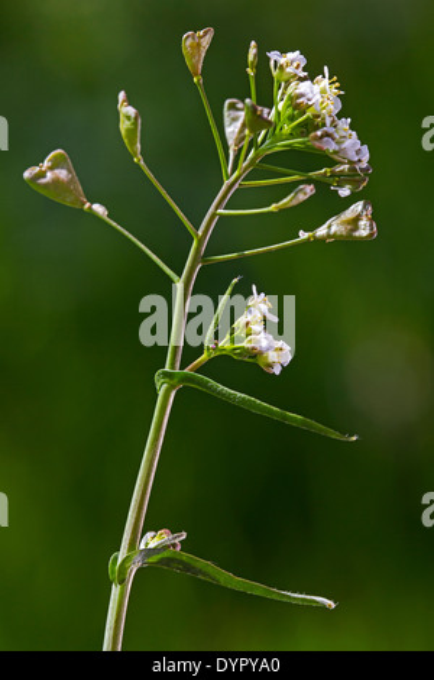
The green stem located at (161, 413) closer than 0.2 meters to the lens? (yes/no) Yes.
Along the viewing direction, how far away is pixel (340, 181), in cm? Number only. 12.1
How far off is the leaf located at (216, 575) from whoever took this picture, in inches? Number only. 4.4
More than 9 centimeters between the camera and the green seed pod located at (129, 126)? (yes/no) Yes.
